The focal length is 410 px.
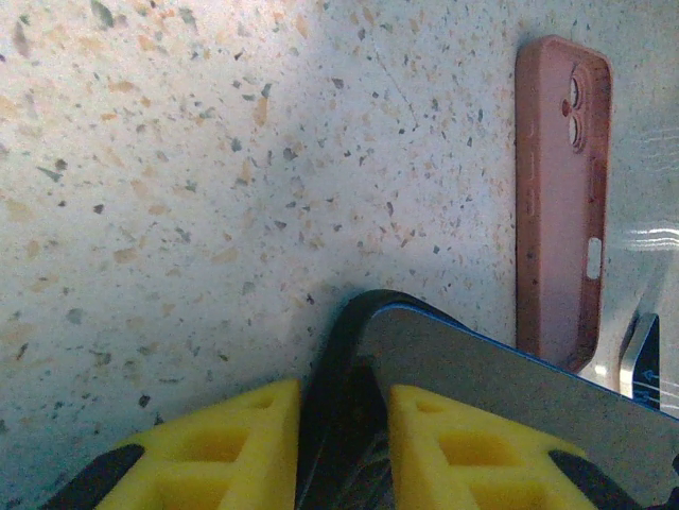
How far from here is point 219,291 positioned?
8.4 cm

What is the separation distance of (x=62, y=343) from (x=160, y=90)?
1.82 inches

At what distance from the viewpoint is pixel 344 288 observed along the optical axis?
106 mm

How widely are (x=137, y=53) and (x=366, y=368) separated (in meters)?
0.08

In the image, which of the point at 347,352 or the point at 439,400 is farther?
the point at 347,352

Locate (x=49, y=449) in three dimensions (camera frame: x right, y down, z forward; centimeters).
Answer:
(-4.7, 3.1, 6.6)

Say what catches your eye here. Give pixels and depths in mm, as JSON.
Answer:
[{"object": "black case", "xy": [341, 425], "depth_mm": 100}, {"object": "grey phone screen", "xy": [509, 393], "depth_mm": 137}]

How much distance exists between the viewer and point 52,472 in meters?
0.07

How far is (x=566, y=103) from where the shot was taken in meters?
0.19

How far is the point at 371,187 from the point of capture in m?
0.11

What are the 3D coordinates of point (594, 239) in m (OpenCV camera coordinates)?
(0.136, -0.008, 0.217)

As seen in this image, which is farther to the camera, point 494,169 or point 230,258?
point 494,169

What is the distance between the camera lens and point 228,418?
72 mm

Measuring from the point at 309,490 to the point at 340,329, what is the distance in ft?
0.13

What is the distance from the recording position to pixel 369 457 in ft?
0.35

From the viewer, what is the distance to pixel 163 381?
3.04 inches

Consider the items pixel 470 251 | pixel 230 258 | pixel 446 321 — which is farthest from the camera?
pixel 470 251

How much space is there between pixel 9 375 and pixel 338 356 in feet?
0.21
